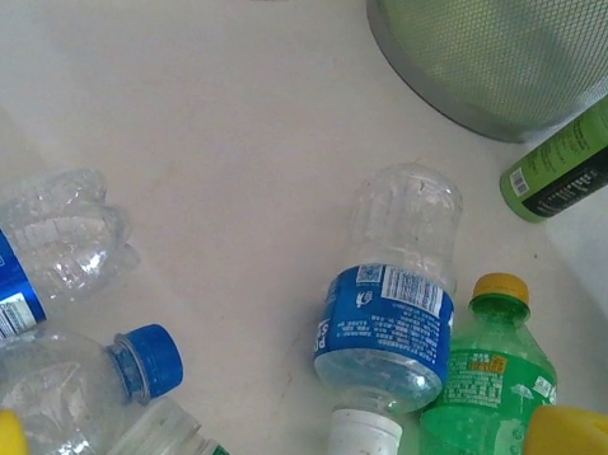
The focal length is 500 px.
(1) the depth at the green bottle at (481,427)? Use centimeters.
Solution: Its depth is about 22.7 centimeters.
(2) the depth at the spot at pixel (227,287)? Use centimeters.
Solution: Its depth is about 26.6 centimeters.
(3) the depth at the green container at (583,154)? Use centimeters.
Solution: Its depth is about 34.1 centimeters.
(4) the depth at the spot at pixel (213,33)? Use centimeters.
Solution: Its depth is about 35.3 centimeters.
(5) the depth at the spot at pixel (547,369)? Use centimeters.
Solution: Its depth is about 24.9 centimeters.
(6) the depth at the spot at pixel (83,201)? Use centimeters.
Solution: Its depth is about 19.7 centimeters.
